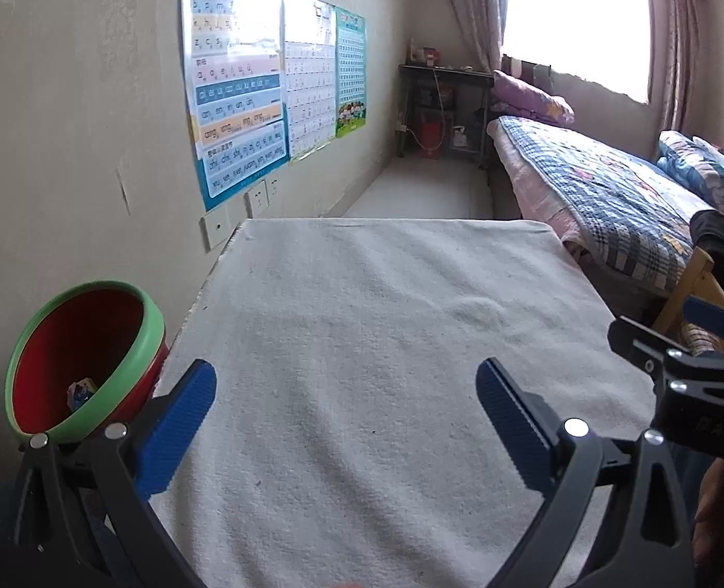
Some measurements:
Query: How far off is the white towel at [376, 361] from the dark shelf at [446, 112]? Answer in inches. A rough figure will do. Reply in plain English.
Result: The vector from the dark shelf at [446, 112] to the white towel at [376, 361] has a length of 97 inches.
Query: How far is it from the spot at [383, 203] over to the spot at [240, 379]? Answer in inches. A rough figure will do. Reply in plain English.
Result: The distance separating the spot at [383, 203] and the spot at [240, 379] is roughly 58 inches.
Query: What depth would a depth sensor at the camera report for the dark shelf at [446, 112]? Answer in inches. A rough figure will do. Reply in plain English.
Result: The camera's distance to the dark shelf at [446, 112] comes out to 85 inches.
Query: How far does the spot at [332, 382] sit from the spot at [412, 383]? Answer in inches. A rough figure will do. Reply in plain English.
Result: As the crow flies, the spot at [412, 383] to the spot at [332, 382] is 3 inches.
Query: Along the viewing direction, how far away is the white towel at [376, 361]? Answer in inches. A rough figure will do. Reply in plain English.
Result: The z-distance from the camera to the white towel at [376, 361] is 12 inches.
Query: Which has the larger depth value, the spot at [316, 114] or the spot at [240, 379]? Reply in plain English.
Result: Depth comparison of the spot at [316, 114] and the spot at [240, 379]: the farther is the spot at [316, 114].
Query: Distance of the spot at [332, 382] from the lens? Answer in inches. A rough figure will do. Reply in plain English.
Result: Seen from the camera, the spot at [332, 382] lies at a depth of 11 inches.
